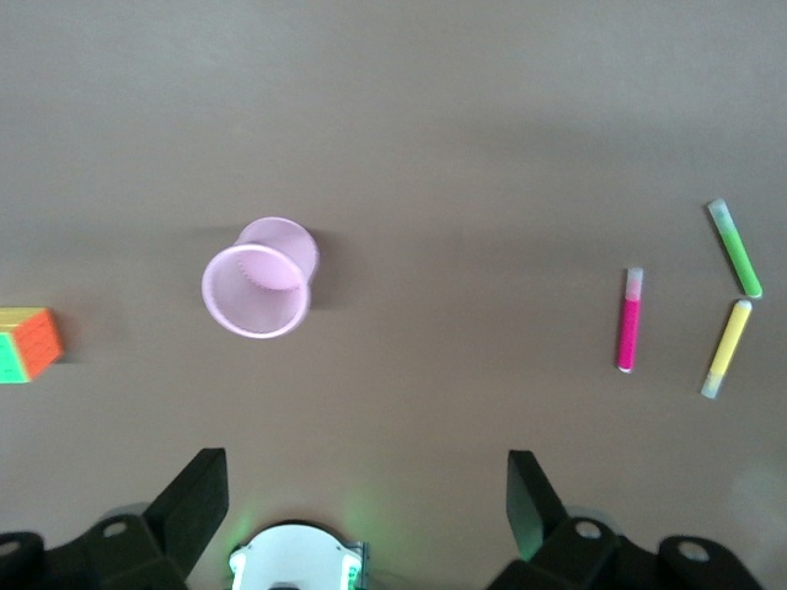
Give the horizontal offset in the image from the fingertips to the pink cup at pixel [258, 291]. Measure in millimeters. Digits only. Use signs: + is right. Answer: -135
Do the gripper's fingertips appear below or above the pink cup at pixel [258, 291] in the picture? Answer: below
